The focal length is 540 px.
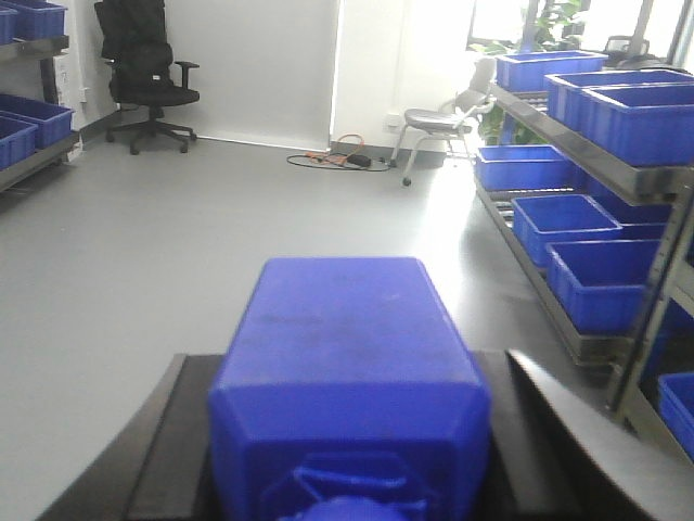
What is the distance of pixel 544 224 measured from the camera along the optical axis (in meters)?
2.37

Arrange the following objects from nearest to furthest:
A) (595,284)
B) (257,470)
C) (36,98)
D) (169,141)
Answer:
(257,470) → (595,284) → (36,98) → (169,141)

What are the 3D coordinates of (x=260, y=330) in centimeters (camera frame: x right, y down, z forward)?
(-1.3, 1.5, 8.8)

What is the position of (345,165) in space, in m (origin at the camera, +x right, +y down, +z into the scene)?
(0.025, -0.553, 3.935)

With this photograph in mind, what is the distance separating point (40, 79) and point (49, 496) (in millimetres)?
2795

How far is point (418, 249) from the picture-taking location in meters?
2.68

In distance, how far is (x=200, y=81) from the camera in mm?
4139

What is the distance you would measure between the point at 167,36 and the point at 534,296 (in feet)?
10.71

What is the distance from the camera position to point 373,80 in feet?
13.02

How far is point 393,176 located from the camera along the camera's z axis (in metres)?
3.79

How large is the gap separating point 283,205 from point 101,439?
6.078 ft

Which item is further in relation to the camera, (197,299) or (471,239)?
(471,239)

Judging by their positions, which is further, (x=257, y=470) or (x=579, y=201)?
(x=579, y=201)

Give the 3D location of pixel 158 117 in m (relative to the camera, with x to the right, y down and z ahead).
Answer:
(-1.349, -0.906, 3.981)

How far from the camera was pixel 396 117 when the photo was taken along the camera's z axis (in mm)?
4041

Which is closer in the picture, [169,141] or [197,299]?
[197,299]

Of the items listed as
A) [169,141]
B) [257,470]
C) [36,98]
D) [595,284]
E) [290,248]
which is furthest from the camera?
[169,141]

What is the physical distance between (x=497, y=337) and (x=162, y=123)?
9.900ft

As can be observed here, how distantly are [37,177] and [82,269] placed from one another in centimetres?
127.9

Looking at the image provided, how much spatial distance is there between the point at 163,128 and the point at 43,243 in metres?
1.80

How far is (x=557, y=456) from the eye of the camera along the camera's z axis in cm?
7.8

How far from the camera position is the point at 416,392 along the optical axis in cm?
7.2

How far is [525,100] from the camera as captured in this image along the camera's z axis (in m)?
2.58
